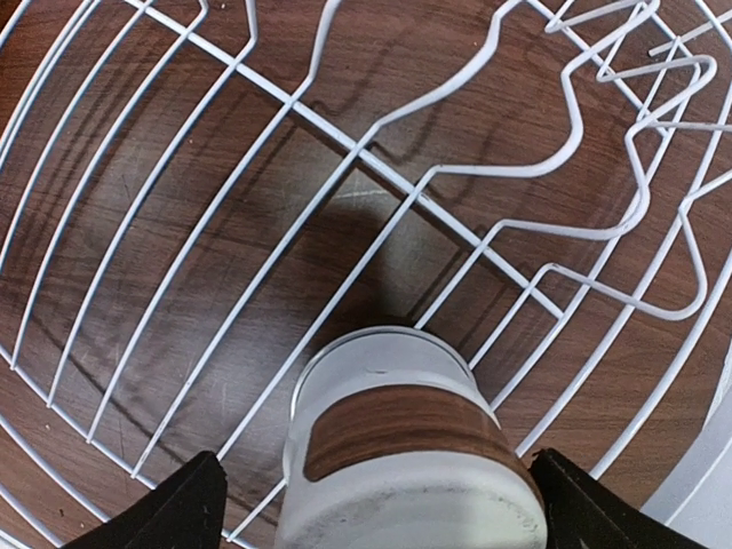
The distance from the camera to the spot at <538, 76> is 0.162 m.
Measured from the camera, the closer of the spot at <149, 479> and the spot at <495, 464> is the spot at <495, 464>.
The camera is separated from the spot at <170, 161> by 0.158 m.
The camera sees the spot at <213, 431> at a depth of 0.174 m.
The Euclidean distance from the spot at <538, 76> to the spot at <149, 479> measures 0.302 m.
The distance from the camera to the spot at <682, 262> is 0.178 m.
